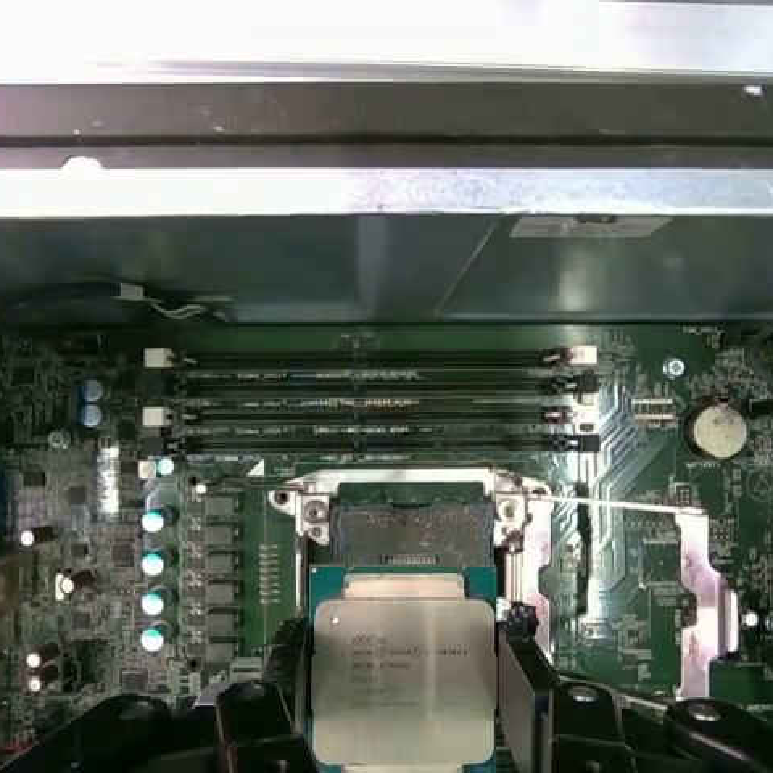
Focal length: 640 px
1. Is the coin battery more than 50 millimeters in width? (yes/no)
No.
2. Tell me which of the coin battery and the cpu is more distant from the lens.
The coin battery.
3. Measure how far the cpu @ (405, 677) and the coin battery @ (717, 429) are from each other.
~156 millimeters.
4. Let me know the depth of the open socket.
~233 millimeters.
